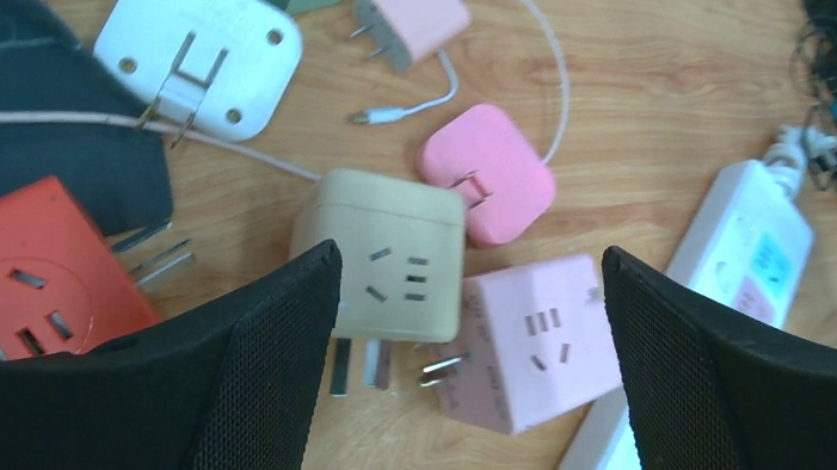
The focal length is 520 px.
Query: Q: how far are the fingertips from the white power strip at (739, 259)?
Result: 24.4 centimetres
